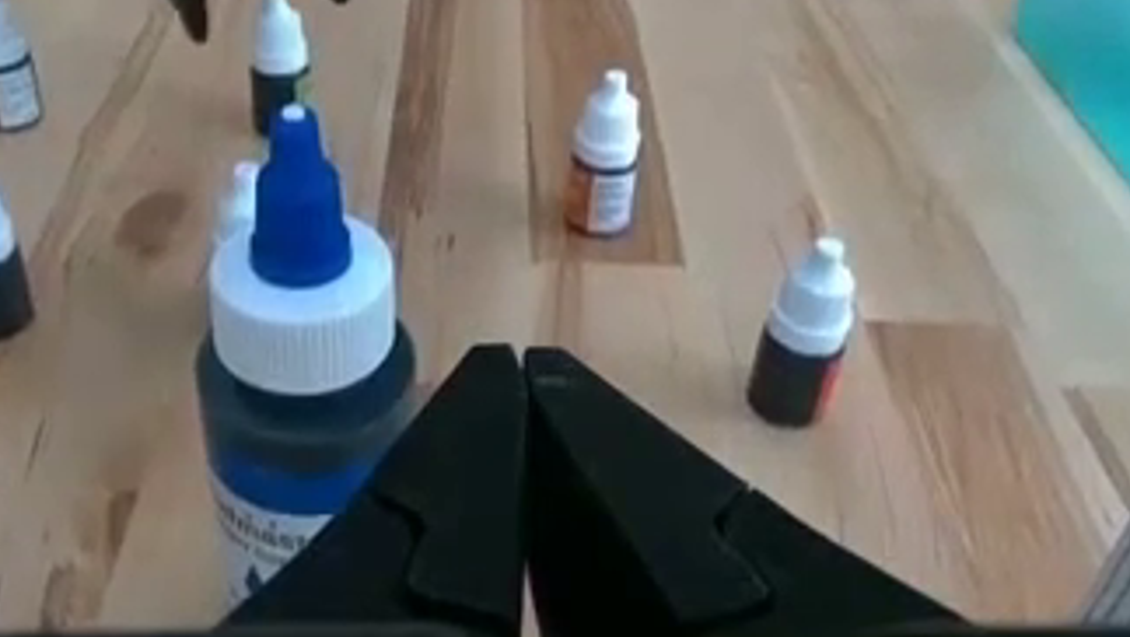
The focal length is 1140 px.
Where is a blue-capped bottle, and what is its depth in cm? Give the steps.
Pixel: (306, 369)
Edge pixels: (197, 363), (405, 331)
Size in the image = sqrt((405 - 197)^2 + (363 - 331)^2) = 210 px
True size ≈ 3.2 cm
Distance from the camera = focal length * true size / size in the image = 1140 * 3.2 / 210 = 17.4 cm
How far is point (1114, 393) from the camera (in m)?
0.28
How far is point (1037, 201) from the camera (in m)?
0.35
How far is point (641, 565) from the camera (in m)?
0.07
